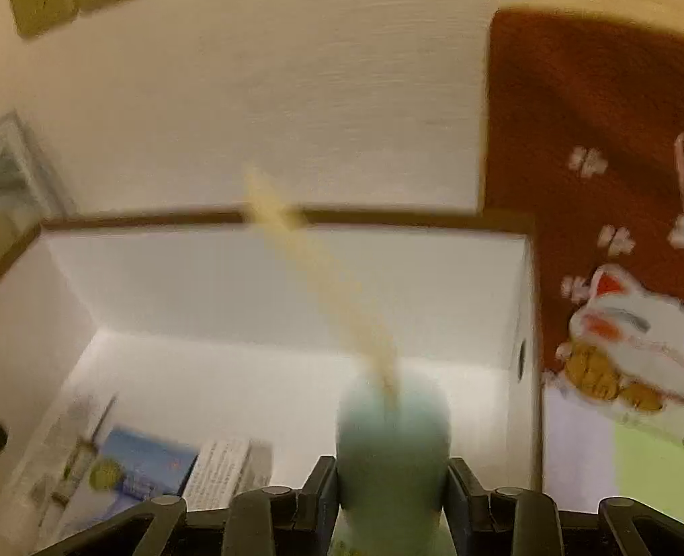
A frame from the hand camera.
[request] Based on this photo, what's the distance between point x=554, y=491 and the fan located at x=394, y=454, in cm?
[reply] 17.5 cm
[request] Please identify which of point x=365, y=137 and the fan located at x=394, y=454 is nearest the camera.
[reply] the fan located at x=394, y=454
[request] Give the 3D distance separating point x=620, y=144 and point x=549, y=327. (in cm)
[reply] 11.7 cm
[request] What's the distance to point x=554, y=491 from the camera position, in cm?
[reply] 23.9 cm
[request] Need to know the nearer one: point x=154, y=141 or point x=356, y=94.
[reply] point x=356, y=94
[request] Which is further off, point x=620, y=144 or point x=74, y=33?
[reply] point x=74, y=33
